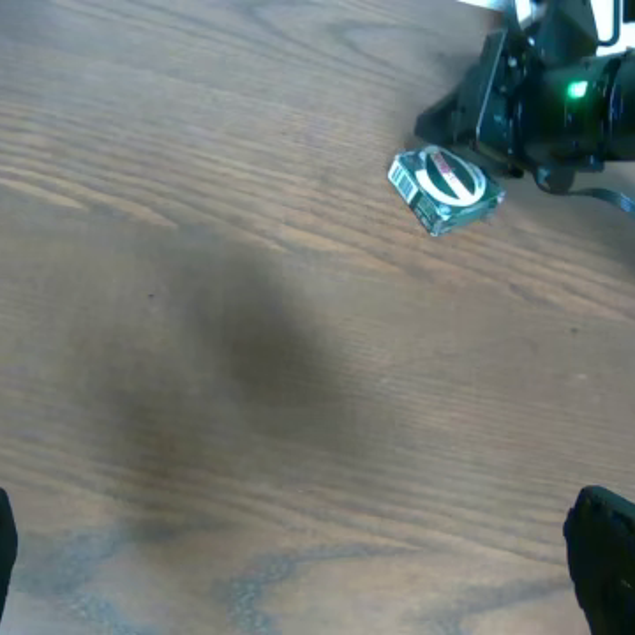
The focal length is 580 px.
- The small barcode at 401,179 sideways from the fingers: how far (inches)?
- Right by 3.4 inches.
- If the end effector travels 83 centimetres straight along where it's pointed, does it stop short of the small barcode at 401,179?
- Nope.
